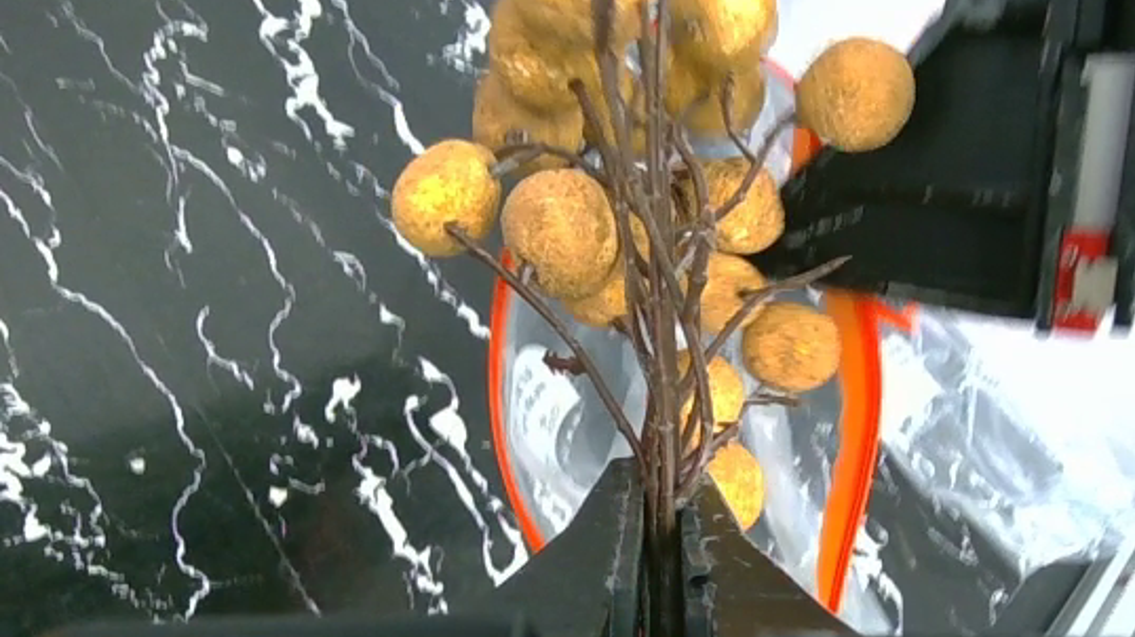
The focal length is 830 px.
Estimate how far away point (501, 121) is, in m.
0.163
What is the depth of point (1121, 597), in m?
0.585
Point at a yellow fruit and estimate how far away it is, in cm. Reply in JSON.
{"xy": [448, 186], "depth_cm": 15.3}
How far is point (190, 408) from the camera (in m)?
0.321
